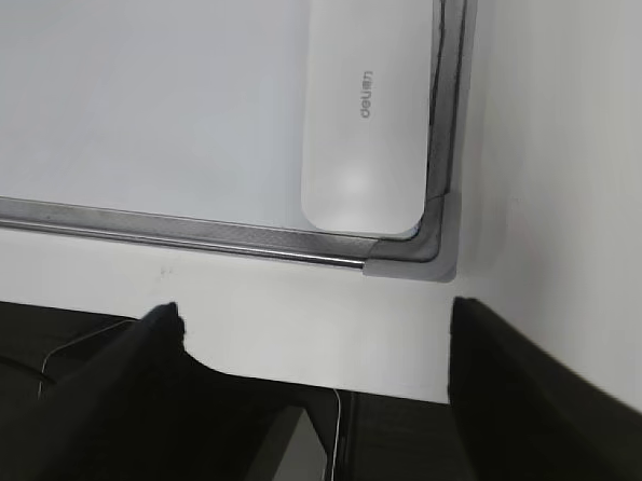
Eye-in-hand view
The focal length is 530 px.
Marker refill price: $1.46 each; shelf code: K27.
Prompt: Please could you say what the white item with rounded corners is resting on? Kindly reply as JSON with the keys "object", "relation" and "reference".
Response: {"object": "white item with rounded corners", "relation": "on", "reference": "white board with a silver frame"}

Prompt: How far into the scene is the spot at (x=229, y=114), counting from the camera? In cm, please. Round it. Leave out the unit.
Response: 30

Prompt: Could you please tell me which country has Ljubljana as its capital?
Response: Ljubljana is the capital of Slovenia.

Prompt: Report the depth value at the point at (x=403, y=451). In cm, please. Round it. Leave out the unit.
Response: 121

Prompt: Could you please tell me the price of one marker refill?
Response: $1.46 each

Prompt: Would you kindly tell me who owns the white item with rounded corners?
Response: I'm sorry, but the photo can't tell me who owns it.

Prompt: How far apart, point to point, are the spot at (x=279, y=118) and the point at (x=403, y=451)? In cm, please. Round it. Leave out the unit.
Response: 108

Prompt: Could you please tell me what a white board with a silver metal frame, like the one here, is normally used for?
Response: Writing and drawing with markers

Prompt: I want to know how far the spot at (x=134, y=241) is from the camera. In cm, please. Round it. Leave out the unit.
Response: 30

